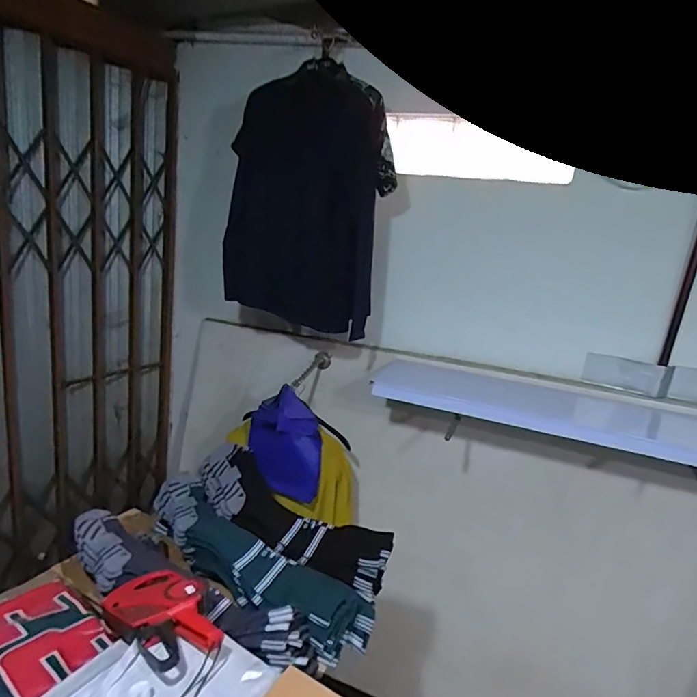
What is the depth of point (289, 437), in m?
1.438
